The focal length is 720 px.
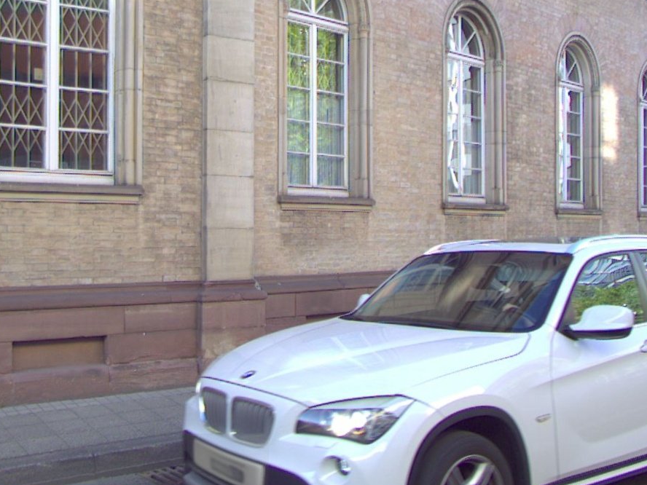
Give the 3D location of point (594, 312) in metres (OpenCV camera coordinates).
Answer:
(1.49, 0.37, 4.34)

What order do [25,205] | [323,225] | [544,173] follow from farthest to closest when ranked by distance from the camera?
[544,173], [323,225], [25,205]

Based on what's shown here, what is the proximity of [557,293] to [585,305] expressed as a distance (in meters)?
2.06

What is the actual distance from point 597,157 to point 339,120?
20.9 ft

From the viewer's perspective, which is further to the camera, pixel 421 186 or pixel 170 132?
pixel 421 186

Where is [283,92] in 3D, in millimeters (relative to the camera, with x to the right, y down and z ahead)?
(-478, -1692, 8433)

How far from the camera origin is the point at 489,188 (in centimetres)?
1108

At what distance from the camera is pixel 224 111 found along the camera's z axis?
688 centimetres

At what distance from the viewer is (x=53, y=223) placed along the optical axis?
235 inches

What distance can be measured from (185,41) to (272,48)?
1.33 meters

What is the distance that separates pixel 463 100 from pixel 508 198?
1.58 m

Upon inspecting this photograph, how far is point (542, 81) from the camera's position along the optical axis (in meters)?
12.0

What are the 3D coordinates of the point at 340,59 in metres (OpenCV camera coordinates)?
(0.20, -2.17, 8.91)

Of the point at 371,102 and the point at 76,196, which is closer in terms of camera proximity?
the point at 76,196

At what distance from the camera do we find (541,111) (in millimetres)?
12001

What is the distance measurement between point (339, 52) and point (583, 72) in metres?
6.02

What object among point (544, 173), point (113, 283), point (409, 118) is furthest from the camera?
point (544, 173)

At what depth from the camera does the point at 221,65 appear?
270 inches

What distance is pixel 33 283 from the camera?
19.2 ft

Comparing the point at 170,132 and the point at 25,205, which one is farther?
the point at 170,132

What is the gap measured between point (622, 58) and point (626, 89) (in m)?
0.56

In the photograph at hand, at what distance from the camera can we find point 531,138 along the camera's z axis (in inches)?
463

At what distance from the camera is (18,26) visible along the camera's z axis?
20.0ft
